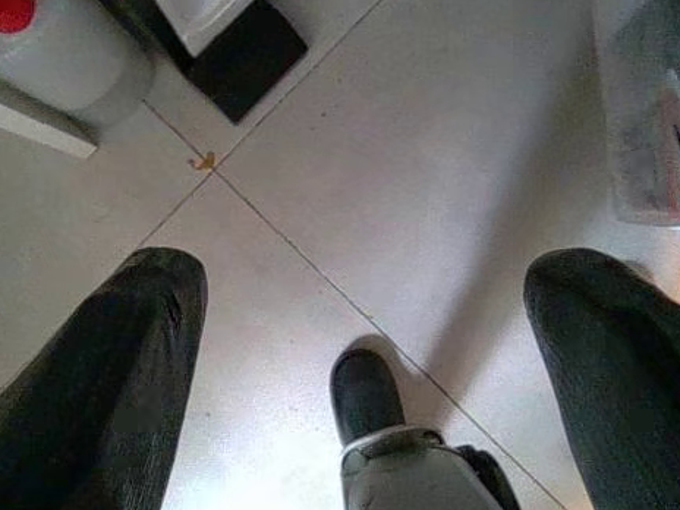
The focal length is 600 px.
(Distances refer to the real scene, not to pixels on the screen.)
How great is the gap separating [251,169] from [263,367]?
0.21m

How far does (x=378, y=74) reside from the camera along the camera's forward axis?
624mm

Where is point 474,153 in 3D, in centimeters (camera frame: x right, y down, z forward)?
(14.1, -10.8, 62.8)

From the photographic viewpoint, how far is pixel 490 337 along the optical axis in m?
0.63

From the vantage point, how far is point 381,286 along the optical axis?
629 mm

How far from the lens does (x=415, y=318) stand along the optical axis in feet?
2.07

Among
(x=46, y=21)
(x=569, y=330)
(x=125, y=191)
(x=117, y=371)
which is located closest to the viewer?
(x=117, y=371)

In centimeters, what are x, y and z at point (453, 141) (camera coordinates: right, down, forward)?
(11.9, -12.1, 62.7)

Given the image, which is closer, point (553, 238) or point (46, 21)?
point (46, 21)

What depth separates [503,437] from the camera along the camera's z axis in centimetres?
63.5

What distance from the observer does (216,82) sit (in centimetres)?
57.9

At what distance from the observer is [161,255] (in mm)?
93

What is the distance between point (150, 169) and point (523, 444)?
0.49 m

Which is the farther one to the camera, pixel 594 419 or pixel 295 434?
pixel 295 434

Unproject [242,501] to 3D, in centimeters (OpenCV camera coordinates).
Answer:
(-10.3, 26.0, 63.0)

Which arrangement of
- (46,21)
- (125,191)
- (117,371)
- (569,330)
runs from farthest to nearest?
1. (125,191)
2. (46,21)
3. (569,330)
4. (117,371)

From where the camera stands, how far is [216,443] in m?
0.63

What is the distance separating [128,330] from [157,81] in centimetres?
60.3

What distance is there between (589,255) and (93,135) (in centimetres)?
60.9

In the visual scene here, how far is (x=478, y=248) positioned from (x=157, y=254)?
0.56 m

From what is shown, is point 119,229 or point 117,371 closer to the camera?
point 117,371

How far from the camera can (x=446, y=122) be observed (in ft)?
2.06

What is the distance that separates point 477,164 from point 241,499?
1.417 ft
